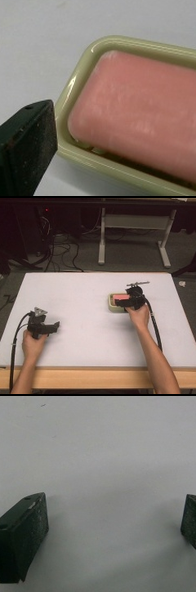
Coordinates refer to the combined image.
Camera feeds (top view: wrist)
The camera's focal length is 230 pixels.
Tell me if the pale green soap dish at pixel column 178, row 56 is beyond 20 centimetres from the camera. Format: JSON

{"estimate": false}

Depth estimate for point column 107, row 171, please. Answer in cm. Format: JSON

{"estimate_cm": 11.6}

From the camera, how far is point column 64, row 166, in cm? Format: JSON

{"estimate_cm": 15.7}

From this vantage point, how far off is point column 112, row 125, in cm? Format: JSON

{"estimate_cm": 11.3}

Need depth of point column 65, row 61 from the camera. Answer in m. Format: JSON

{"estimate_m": 0.199}

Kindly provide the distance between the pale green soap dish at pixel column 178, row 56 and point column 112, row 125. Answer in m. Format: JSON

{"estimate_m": 0.062}

